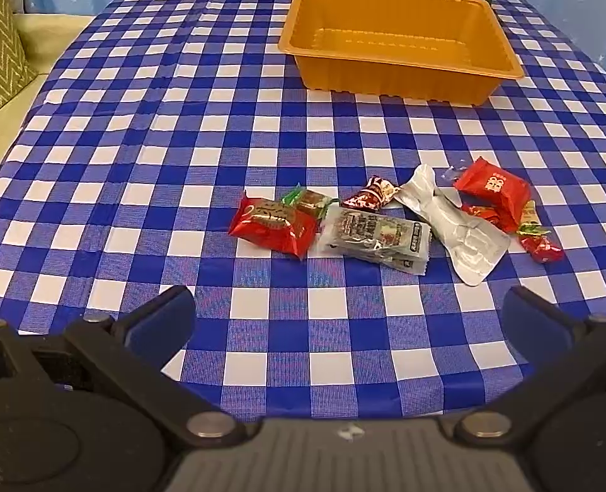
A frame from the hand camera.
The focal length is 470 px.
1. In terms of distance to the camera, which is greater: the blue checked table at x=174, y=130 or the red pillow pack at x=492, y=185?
The blue checked table
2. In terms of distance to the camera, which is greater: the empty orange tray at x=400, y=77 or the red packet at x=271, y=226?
The empty orange tray
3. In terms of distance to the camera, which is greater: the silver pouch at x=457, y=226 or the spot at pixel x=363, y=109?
The spot at pixel x=363, y=109
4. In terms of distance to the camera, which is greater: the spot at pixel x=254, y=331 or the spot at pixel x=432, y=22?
The spot at pixel x=432, y=22
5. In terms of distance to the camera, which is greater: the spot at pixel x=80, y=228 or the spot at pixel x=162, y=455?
The spot at pixel x=80, y=228
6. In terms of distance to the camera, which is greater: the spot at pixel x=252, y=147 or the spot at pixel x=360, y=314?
The spot at pixel x=252, y=147
